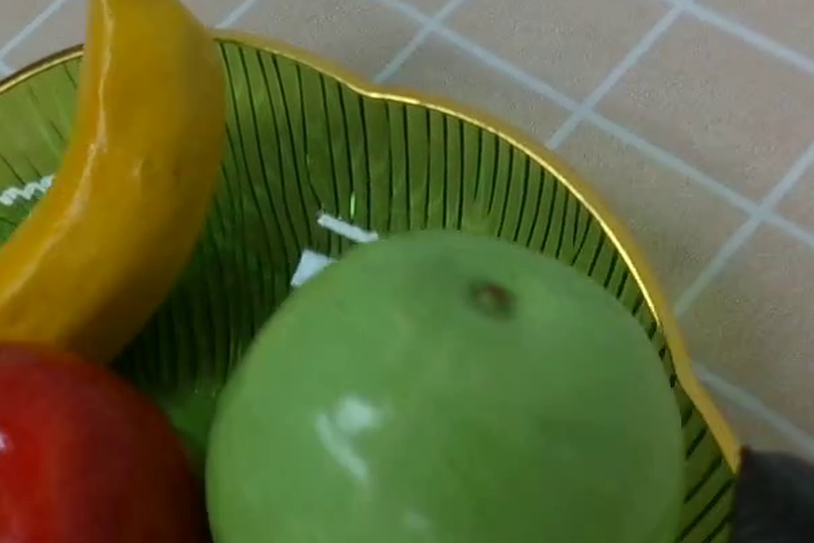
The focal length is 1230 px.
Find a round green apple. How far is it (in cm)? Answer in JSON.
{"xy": [442, 467], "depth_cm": 17.9}
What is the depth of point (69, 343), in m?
0.267
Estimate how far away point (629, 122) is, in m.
0.315
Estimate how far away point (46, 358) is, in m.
0.225
